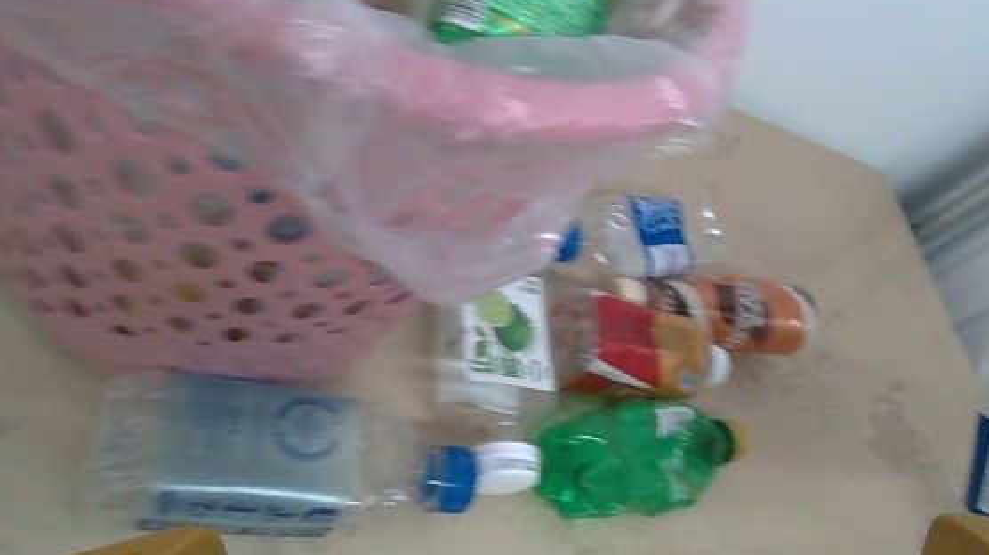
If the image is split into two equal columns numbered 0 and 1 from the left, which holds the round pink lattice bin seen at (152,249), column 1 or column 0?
column 0
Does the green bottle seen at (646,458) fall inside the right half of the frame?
yes
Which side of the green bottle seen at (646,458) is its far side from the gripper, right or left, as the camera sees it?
right
